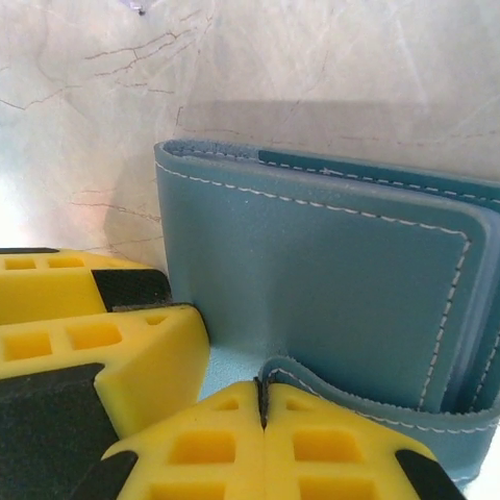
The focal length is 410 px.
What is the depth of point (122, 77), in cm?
10.3
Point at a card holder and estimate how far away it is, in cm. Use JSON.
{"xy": [394, 278], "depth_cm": 7.2}
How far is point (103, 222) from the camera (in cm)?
13.2
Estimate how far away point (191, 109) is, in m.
0.097
